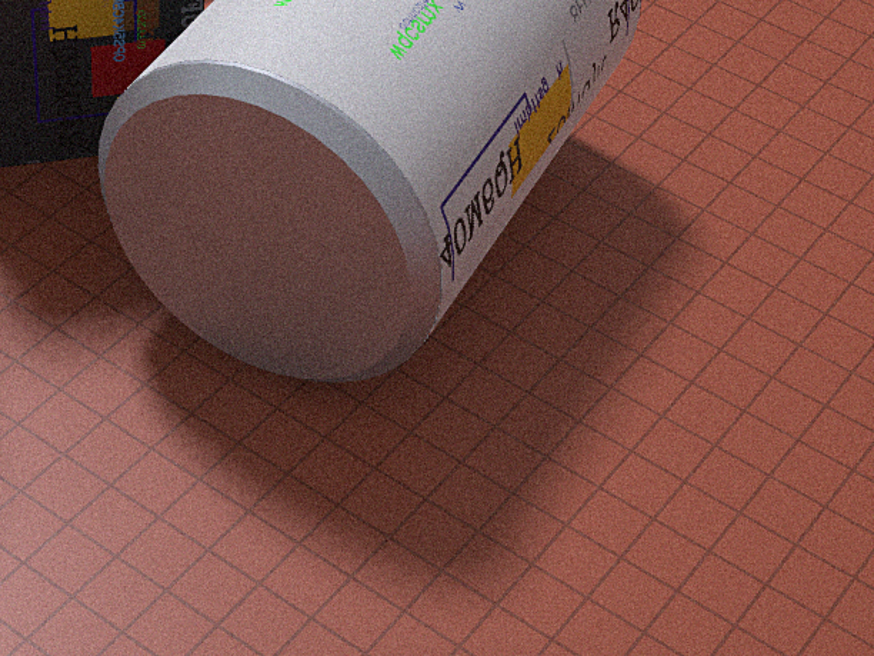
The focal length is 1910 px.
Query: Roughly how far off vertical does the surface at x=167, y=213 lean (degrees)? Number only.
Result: 0
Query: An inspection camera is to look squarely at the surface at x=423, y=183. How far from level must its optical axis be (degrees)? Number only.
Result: 36
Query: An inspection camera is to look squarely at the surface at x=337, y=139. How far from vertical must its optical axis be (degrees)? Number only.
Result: 50
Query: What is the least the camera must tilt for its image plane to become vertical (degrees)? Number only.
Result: 45
